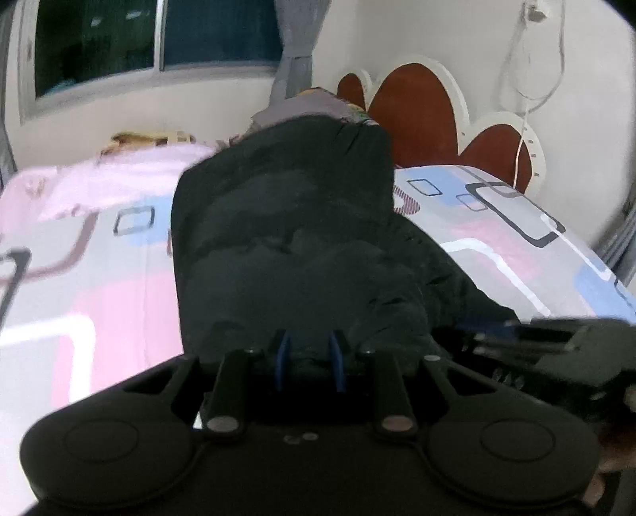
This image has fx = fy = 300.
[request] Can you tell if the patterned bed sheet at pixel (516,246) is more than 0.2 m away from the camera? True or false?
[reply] true
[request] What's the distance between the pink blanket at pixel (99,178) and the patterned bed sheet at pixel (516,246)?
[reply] 0.873 m
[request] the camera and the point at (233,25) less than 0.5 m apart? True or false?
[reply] false
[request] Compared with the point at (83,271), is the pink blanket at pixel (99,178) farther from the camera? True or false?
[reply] true
